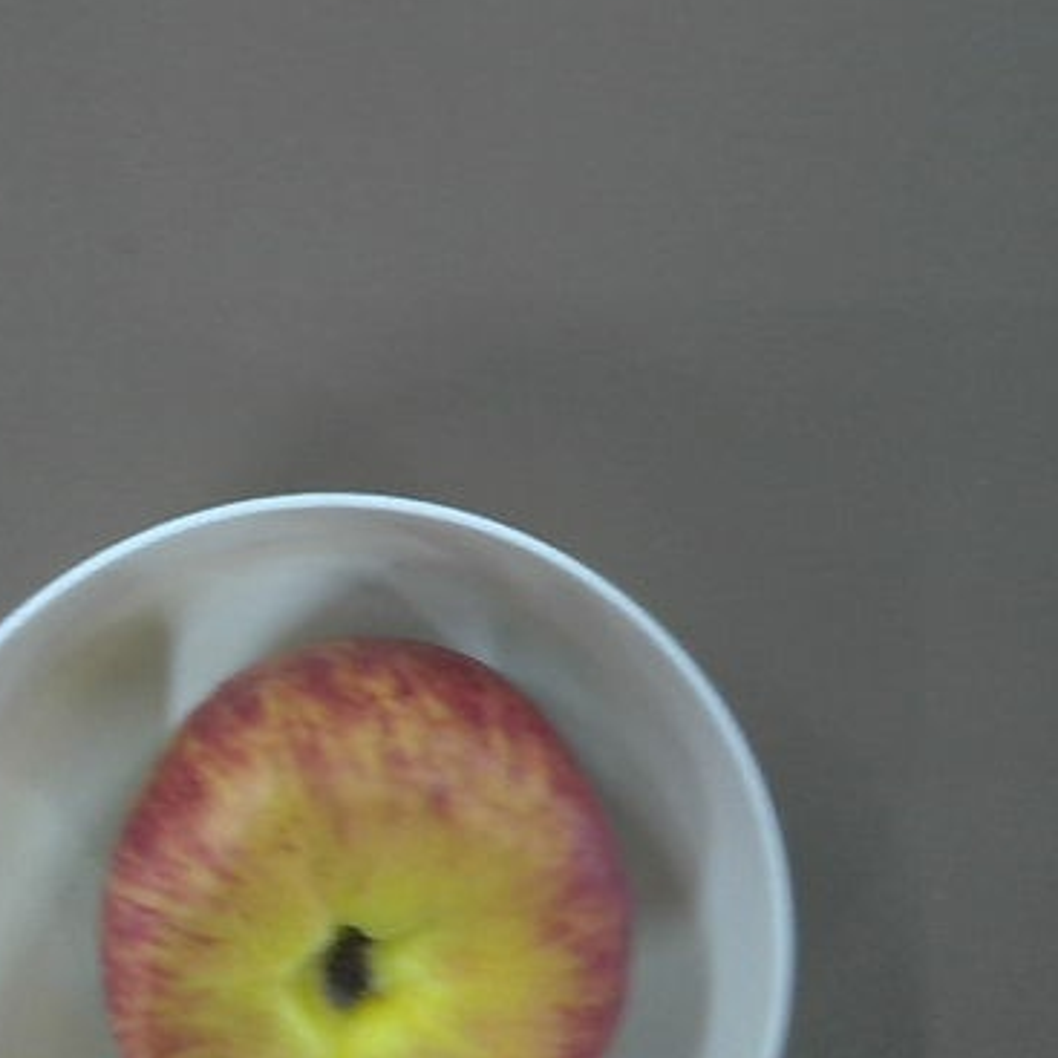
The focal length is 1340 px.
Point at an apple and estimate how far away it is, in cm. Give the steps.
Pixel: (367, 866)
Opposite edges: (116, 848), (618, 848)
Apparent size = 618 - 116 = 502 px
Physical size ~ 7.0 cm
Depth = focal length * physical size / apparent size = 1340 * 7.0 / 502 = 18.7 cm
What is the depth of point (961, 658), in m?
0.22
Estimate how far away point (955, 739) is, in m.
0.22
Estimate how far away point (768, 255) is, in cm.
22.4
